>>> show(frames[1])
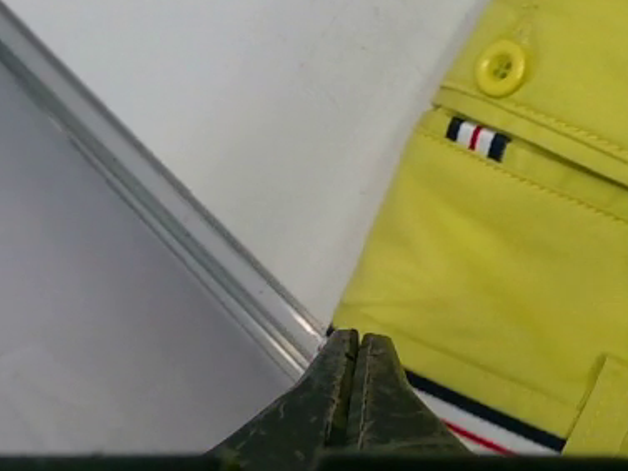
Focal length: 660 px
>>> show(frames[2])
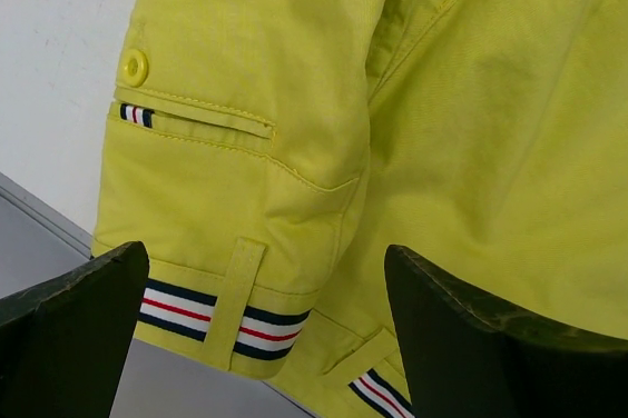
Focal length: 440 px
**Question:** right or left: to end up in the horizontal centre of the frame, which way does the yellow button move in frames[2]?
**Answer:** right

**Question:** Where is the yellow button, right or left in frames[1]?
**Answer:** right

